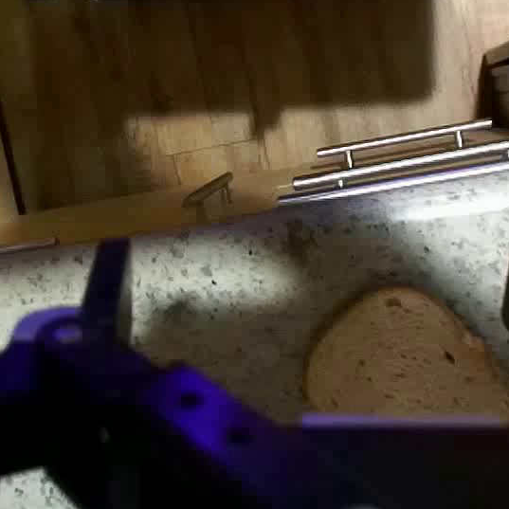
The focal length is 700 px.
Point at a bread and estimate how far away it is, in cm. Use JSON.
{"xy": [409, 354], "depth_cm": 34.3}
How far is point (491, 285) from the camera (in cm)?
34.4
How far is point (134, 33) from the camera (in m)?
1.300
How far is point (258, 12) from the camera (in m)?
1.189
